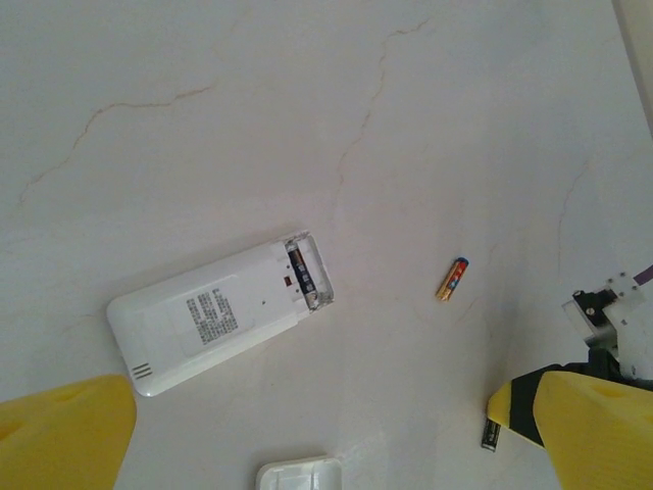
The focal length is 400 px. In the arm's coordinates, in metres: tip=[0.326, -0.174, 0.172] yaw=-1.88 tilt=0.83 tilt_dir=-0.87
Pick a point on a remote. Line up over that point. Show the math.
Remote: pixel (219, 316)
Spot straight below the gripper: (200, 363)
Error right in the image ≈ 0.008 m
Error up in the image ≈ 0.025 m
Image right, in the arm's axes = (cos(yaw), sin(yaw)) = (cos(-1.88), sin(-1.88)) = (-0.304, -0.953)
Image up, in the arm's axes = (-sin(yaw), cos(yaw)) = (0.953, -0.304)
Move = error right × image right + error up × image up = 0.008 × (-0.304, -0.953) + 0.025 × (0.953, -0.304) = (0.021, -0.015) m
Target = tip + move = (0.326, -0.174) + (0.021, -0.015) = (0.347, -0.189) m
Length of the move = √(0.021² + (-0.015)²) = 0.026 m
Lined up before moving (within 0.02 m)? 0.026 ≥ 0.02, so no
